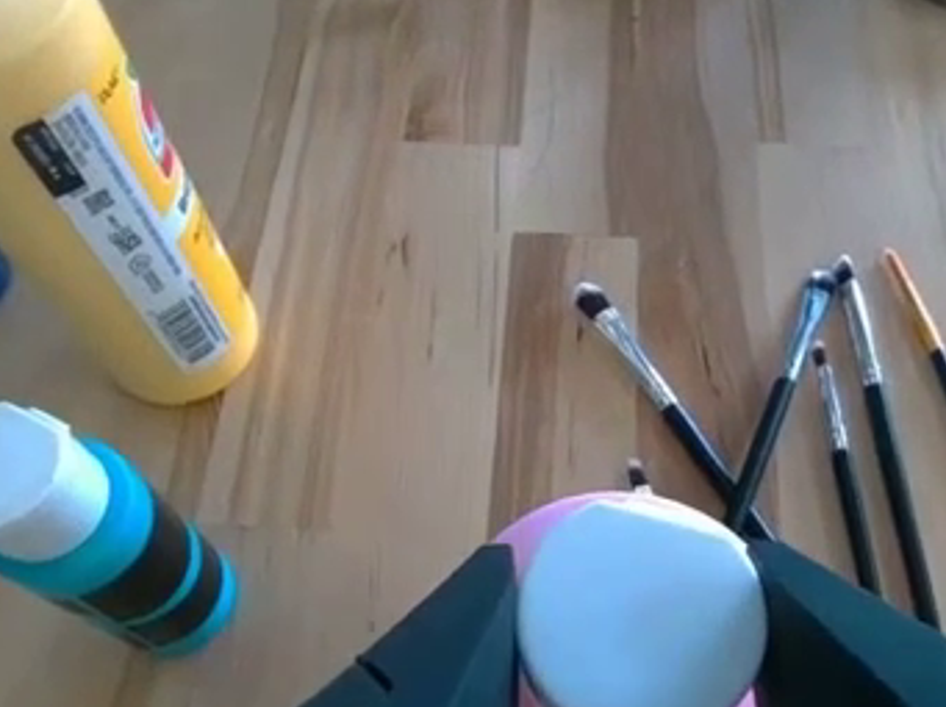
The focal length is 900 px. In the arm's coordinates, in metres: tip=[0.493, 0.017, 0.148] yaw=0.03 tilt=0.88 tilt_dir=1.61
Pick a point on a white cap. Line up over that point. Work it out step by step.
White cap: at (15, 481)
Where the gripper would land: (646, 573)
Gap right in the image ~ -0.115 m
Gap up in the image ~ 0.034 m
Image right, in the arm's axes = (cos(yaw), sin(yaw)) = (cos(0.03), sin(0.03)) = (1.000, 0.030)
Image up, in the arm's axes = (-sin(yaw), cos(yaw)) = (-0.030, 1.000)
Move = gap right * image right + gap up * image up = -0.115 * (1.000, 0.030) + 0.034 * (-0.030, 1.000) = (-0.116, 0.031) m
Goal = tip + move = (0.493, 0.017) + (-0.116, 0.031) = (0.377, 0.048) m
Length of the move = sqrt((-0.116)**2 + 0.031**2) = 0.120 m
Lined up before moving (within 0.02 m)? 0.120 >= 0.02, so no
